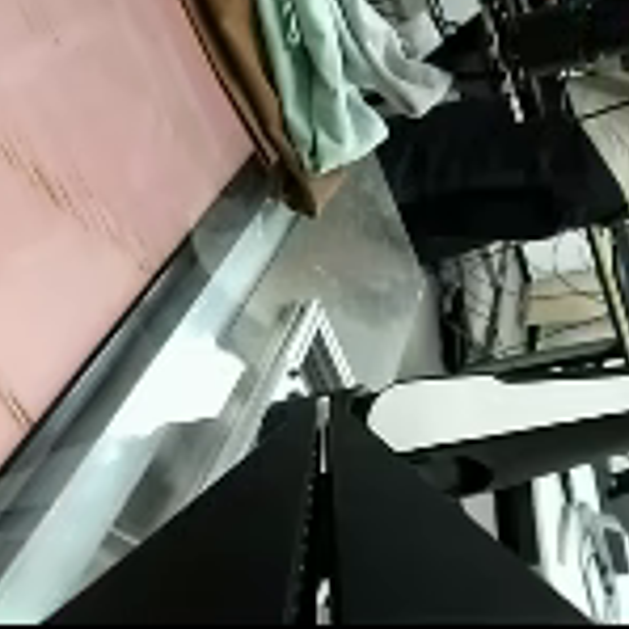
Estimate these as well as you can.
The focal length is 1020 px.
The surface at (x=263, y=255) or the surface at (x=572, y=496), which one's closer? the surface at (x=263, y=255)
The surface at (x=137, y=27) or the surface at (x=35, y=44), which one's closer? the surface at (x=35, y=44)
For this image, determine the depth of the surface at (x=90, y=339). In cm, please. 62.0 centimetres
